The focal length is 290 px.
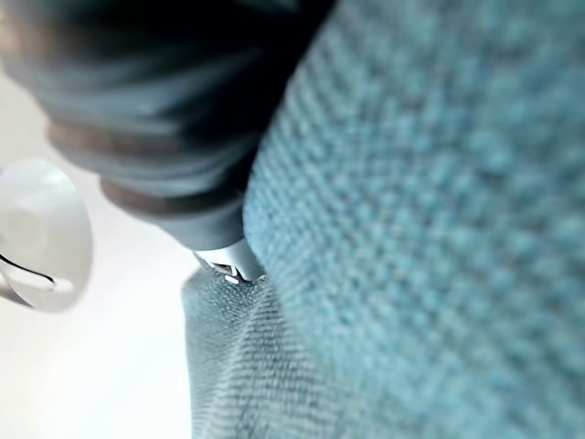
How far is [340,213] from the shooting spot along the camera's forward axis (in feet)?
0.22

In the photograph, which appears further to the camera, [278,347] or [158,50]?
[278,347]

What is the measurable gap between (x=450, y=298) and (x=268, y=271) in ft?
0.16

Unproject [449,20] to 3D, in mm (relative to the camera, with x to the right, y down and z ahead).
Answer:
(26, -33, 44)

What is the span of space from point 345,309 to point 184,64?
65mm

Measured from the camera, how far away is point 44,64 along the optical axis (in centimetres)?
6.3

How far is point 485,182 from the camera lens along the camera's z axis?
2.9cm

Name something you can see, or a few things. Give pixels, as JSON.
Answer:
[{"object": "blue weave", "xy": [411, 230]}]

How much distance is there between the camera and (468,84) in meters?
0.04

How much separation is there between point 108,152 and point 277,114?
0.04 metres

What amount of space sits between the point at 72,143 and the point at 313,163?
60 mm

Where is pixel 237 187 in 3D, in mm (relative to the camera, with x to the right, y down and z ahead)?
(-13, -14, 88)

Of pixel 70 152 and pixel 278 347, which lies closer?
pixel 70 152

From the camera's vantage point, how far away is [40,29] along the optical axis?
0.06 m

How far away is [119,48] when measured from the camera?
0.191ft

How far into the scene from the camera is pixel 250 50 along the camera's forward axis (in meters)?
0.06

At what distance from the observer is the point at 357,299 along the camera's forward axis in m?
0.07
